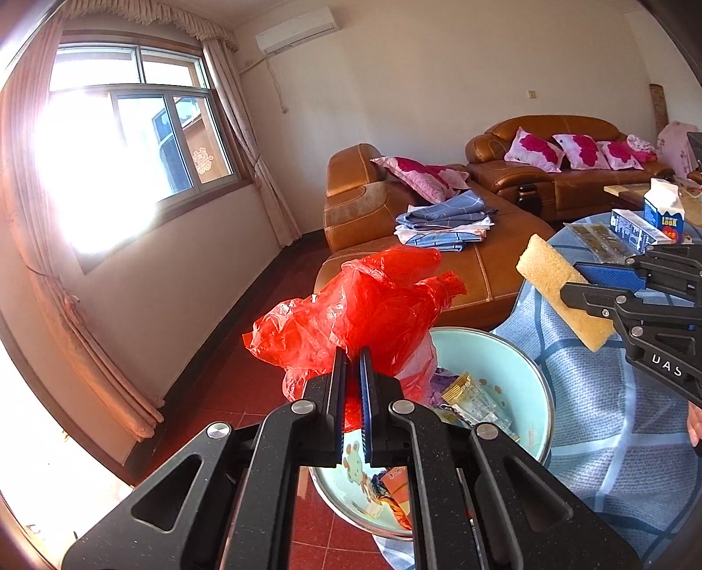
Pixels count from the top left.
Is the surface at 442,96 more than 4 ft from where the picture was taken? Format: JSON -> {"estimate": true}
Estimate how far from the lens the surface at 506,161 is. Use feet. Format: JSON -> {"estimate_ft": 5.7}
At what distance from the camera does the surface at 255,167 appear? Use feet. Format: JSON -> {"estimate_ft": 7.4}
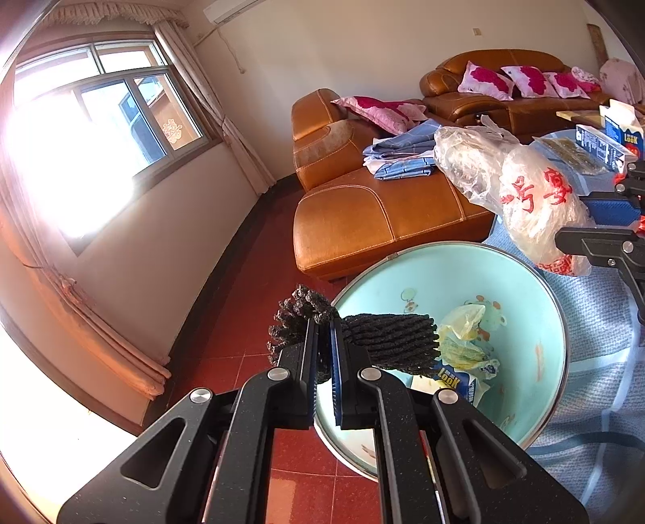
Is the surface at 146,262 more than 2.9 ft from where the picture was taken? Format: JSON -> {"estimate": true}
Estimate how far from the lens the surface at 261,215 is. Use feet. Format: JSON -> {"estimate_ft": 7.9}
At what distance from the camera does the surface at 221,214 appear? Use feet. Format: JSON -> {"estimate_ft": 6.4}
